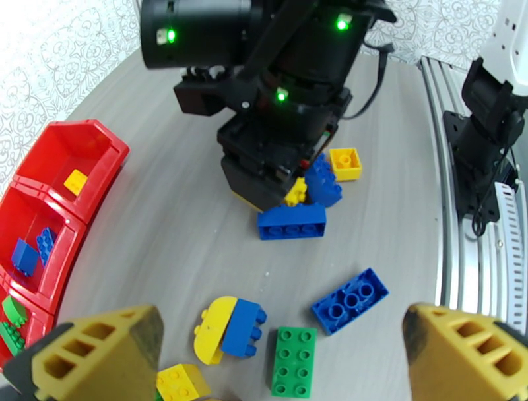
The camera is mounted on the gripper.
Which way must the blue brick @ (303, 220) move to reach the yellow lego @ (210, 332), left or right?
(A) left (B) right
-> A
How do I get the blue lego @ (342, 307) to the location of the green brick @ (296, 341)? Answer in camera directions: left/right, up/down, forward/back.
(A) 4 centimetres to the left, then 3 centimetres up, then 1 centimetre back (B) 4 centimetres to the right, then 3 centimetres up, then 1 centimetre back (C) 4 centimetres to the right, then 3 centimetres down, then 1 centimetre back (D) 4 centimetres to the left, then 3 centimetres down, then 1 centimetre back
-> D
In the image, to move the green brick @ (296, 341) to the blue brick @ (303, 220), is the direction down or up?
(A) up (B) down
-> A
